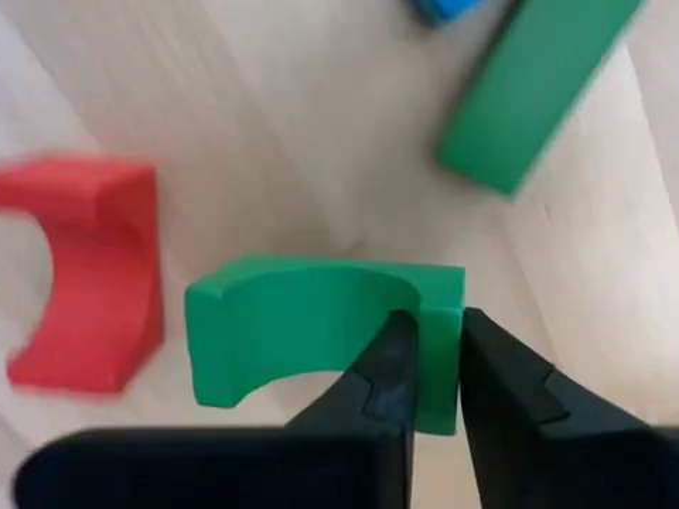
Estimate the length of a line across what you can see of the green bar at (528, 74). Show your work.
Real size ≈ 2.3 cm
Endpoints: (493, 51), (572, 103)
Size in pixels = √((572 − 493)² + (103 − 51)²) = 95 px
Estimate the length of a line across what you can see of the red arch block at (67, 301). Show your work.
Real size ≈ 6.3 cm
Endpoints: (59, 156), (72, 389)
Size in pixels = √((72 − 59)² + (389 − 156)²) = 233 px
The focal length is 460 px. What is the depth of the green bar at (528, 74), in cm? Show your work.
Depth = focal length × real size ÷ size in pixels = 460 × 2.3 ÷ 95 = 11.1 cm
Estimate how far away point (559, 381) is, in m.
0.068
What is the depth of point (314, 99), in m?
0.124
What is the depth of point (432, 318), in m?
0.087
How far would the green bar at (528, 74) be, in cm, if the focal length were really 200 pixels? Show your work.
Depth = focal length × real size ÷ size in pixels = 200 × 2.3 ÷ 95 = 4.8 cm
